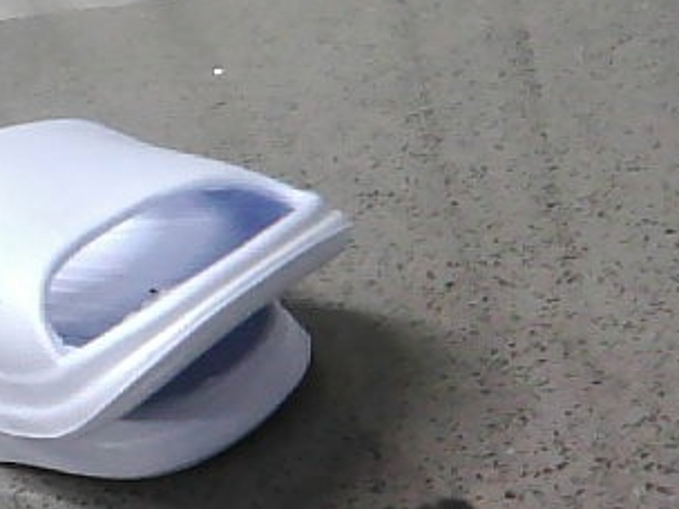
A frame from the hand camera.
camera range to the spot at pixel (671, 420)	27.7 centimeters
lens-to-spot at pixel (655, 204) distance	36.3 centimeters
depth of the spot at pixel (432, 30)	55.7 centimeters
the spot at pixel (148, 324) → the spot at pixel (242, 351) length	5.6 centimeters
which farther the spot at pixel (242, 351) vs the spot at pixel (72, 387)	the spot at pixel (242, 351)
